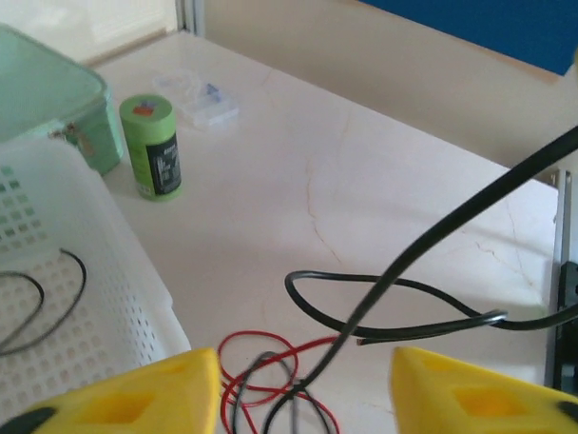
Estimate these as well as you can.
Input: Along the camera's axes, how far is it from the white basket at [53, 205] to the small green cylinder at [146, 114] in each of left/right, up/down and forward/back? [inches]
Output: Right: 2.9 inches, up: 3.4 inches, forward: 0.9 inches
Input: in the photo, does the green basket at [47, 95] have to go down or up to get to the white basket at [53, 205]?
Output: Down
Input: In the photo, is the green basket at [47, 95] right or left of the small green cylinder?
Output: Left
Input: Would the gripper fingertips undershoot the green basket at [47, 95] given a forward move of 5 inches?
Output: Yes
